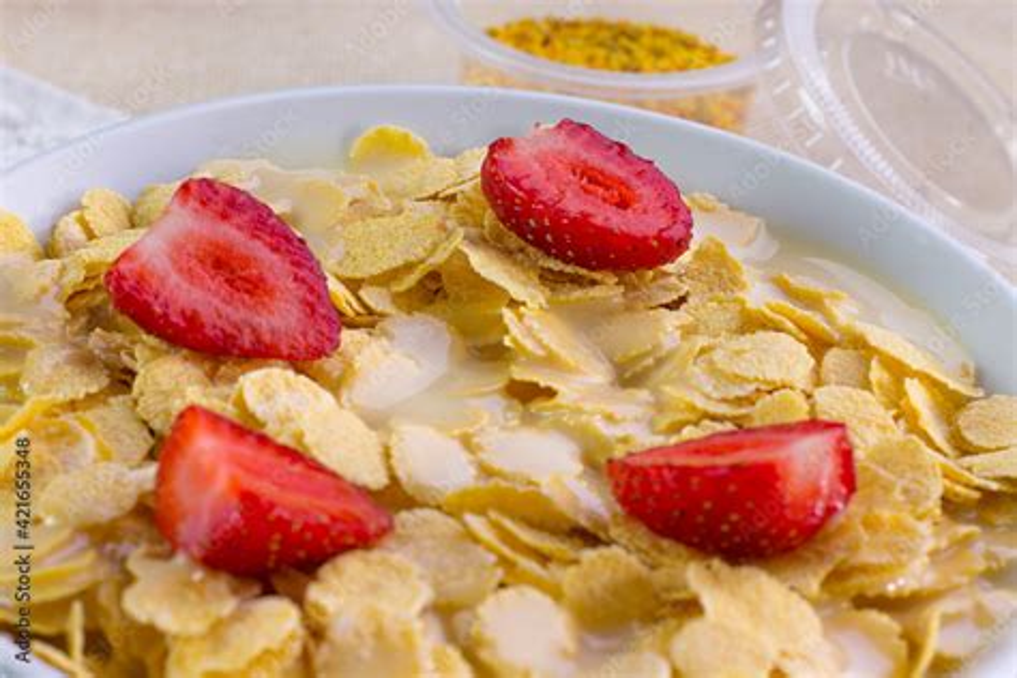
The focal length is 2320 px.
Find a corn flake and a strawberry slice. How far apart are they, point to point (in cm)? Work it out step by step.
Corn flake: at (314, 423), depth ~ 32.6 cm
Strawberry slice: at (741, 488), depth ~ 31.0 cm
Difference in the image plane ~ 5.9 cm
Depth difference = 32.6 - 31.0 = 1.6 cm
Total distance = sqrt(difference in the image plane**2 + depth difference**2) = sqrt(5.9**2 + 1.6**2) = 6.1 cm
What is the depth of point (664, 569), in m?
0.314
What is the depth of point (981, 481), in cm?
34.1
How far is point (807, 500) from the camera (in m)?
0.312
